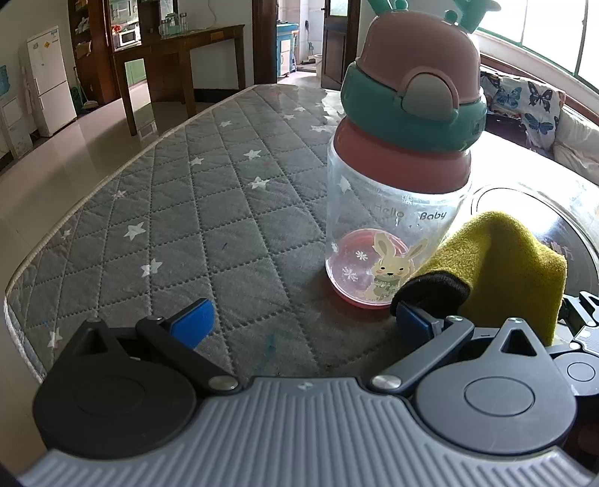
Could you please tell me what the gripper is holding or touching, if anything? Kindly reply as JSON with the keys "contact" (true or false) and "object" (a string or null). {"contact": true, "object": "yellow-green cloth with a dark edge"}
Say whether the point at <531, 220> is located less than 50 cm from the camera that shot this. yep
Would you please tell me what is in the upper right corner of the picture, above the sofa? It is a window with bright daylight coming through.
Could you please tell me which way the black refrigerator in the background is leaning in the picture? The refrigerator is white, and its top leans left.
